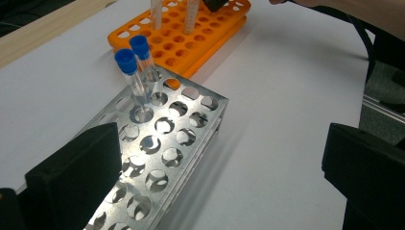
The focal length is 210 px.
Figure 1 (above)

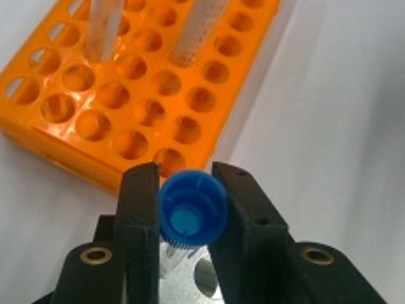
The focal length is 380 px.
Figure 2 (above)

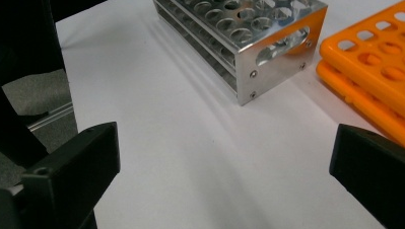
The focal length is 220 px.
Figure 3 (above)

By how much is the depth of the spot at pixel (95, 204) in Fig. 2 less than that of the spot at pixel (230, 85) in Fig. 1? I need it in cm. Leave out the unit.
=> 10.3
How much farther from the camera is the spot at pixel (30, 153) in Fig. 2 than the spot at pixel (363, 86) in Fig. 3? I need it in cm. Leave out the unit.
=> 4.9
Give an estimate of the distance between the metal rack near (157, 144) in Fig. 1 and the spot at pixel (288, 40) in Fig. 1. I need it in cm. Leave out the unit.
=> 35.1
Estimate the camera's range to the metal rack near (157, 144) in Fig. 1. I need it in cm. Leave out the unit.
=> 18.8
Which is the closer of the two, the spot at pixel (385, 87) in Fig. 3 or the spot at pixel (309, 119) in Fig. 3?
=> spot at pixel (385, 87) in Fig. 3
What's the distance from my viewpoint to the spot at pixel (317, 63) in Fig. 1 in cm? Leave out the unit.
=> 38.4
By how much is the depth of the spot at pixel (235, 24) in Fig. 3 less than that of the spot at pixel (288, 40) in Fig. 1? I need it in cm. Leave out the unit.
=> 20.0
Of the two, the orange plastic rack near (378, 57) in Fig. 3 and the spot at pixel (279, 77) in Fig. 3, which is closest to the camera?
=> orange plastic rack near (378, 57) in Fig. 3
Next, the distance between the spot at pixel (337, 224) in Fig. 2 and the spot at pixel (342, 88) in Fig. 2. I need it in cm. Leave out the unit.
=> 10.9
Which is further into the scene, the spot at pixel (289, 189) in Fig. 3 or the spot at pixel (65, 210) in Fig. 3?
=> spot at pixel (289, 189) in Fig. 3
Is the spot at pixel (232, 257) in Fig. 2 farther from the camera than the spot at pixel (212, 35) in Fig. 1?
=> No.
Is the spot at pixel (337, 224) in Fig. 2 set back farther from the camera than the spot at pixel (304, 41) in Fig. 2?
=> No.
